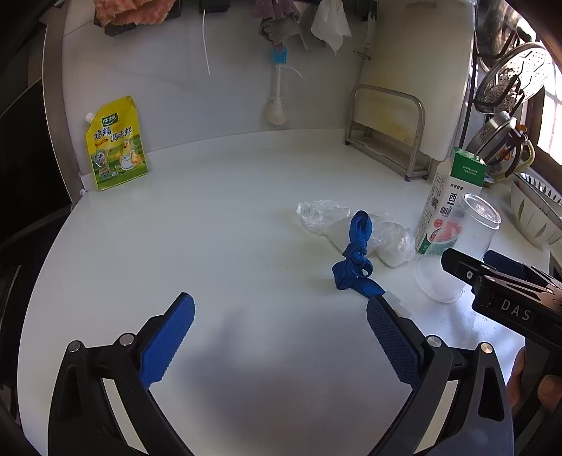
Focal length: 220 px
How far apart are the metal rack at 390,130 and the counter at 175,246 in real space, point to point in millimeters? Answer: around 444 mm
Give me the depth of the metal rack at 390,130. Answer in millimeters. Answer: around 371 mm
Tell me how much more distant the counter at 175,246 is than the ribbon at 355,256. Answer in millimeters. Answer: around 55 mm
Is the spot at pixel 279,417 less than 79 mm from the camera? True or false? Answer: false
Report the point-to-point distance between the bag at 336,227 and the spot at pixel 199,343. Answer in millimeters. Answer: around 171 mm
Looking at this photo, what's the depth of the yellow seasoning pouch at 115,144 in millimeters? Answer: around 309 mm
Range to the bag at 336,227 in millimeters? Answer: around 222 mm
